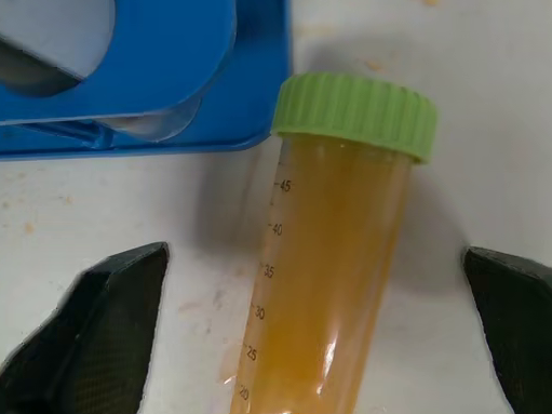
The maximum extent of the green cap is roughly 33 mm.
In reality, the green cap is 12 mm wide.
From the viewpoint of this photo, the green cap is 81 mm away.
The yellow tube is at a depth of 84 mm.
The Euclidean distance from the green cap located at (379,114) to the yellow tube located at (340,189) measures 16 mm.
